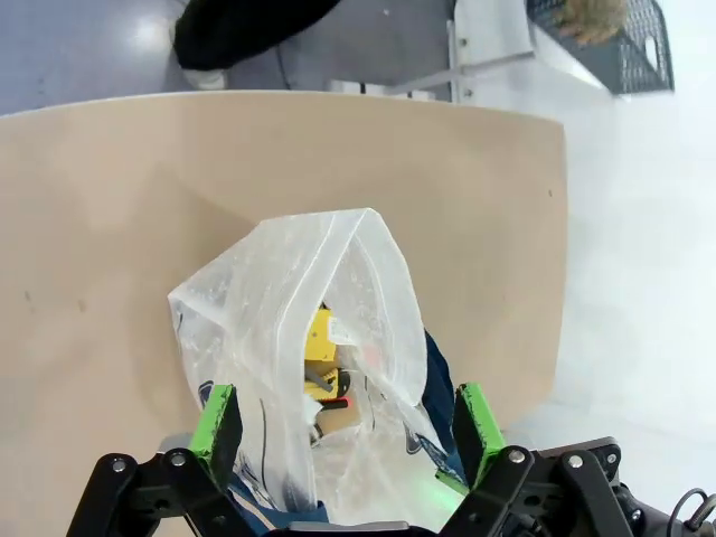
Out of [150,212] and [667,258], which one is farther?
[667,258]

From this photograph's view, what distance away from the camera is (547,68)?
4.115 feet

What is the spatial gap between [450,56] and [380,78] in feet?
1.495

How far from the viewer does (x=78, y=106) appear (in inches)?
11.38

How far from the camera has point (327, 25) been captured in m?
1.293

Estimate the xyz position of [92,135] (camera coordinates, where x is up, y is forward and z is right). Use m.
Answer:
(0.130, 0.304, -0.236)

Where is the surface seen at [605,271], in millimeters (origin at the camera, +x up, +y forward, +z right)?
(21, 1243, 909)

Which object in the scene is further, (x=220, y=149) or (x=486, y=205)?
(x=486, y=205)

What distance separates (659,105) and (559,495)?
4.547ft

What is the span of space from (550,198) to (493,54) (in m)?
1.063

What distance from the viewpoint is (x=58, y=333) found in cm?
31.1

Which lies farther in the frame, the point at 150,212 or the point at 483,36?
the point at 483,36

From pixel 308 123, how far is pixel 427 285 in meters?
0.278

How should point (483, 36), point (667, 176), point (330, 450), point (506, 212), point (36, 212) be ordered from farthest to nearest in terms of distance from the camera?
point (483, 36), point (667, 176), point (506, 212), point (330, 450), point (36, 212)

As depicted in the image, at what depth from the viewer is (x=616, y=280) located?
1.206 meters

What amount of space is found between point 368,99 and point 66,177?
34.5 centimetres

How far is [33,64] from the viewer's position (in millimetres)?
815

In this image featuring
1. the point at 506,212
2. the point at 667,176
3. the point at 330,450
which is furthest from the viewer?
the point at 667,176

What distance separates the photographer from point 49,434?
0.308 m

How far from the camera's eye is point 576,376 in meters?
1.406

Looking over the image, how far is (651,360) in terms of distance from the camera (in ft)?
3.676

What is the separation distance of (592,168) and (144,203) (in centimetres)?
138.9

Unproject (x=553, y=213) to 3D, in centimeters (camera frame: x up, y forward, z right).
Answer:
(13.0, 74.3, 41.2)
